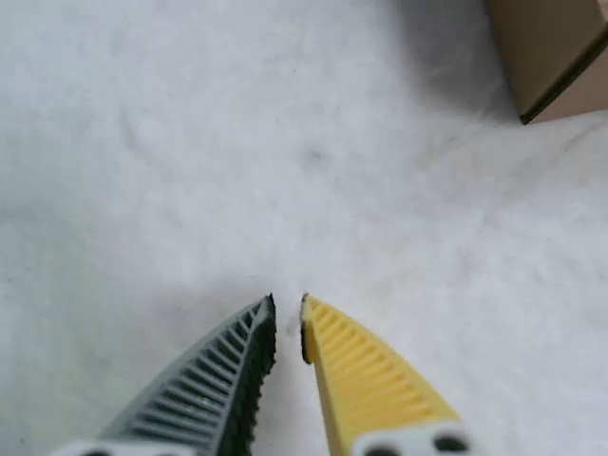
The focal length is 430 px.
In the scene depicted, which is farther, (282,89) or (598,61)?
(282,89)

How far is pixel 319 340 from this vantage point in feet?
0.382

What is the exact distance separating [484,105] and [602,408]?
11.1cm

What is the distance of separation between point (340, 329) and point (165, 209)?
8.1 centimetres

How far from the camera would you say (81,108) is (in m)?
0.171

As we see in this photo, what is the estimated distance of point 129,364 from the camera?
0.495 ft

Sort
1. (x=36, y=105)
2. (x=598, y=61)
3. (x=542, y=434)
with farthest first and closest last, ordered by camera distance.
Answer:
(x=36, y=105) → (x=542, y=434) → (x=598, y=61)

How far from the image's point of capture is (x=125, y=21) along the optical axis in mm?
177

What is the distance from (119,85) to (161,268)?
0.250ft

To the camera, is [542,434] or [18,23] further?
[18,23]

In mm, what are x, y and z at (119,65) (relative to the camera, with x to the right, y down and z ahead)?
(-74, -66, 173)

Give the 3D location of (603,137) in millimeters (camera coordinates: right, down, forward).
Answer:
(108, -33, 155)

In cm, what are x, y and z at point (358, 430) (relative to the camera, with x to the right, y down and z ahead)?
(1.1, 4.1, 8.8)

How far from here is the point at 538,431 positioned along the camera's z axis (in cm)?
13.9

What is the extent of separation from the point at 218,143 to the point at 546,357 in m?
0.137

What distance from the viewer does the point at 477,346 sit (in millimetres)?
146

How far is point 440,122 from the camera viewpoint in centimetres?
16.1

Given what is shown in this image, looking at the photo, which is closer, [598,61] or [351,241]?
[598,61]

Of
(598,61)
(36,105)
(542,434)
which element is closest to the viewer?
(598,61)

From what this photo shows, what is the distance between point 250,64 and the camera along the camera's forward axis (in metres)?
0.170

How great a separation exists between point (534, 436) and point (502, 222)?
7.1 cm

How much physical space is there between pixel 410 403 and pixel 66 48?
0.184 metres

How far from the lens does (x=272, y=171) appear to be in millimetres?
161
